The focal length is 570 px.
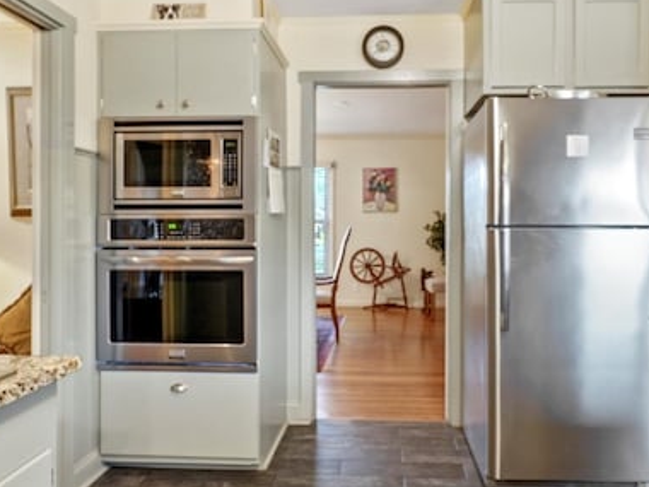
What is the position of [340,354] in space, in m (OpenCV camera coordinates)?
(0.16, 1.00, 5.17)

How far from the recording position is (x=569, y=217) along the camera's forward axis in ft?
7.63

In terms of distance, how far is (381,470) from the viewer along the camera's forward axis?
8.97ft

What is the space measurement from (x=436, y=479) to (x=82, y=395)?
1656 millimetres

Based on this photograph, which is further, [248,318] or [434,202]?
[434,202]

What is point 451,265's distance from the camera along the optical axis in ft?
11.0

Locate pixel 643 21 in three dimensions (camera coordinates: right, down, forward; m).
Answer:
(1.48, -1.03, 2.51)

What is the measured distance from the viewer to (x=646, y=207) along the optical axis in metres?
2.30

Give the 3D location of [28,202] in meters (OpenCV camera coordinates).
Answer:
(-1.65, -0.23, 3.27)

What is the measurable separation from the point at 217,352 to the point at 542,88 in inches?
75.5

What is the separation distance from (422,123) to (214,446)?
17.5 ft

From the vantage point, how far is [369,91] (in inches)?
209

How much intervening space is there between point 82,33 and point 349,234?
527 centimetres

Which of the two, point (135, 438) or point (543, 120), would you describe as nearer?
point (543, 120)

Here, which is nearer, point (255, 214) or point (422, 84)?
point (255, 214)

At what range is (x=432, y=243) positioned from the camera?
7760 millimetres

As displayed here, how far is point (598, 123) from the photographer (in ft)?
7.51

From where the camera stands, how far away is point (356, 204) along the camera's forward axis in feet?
26.9

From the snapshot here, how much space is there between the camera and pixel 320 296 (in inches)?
245

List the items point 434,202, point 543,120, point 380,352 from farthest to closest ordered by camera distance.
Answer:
point 434,202, point 380,352, point 543,120

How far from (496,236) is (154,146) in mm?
1598

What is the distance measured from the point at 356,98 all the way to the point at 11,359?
15.4 feet

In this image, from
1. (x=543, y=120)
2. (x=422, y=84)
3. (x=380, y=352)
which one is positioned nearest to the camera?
(x=543, y=120)
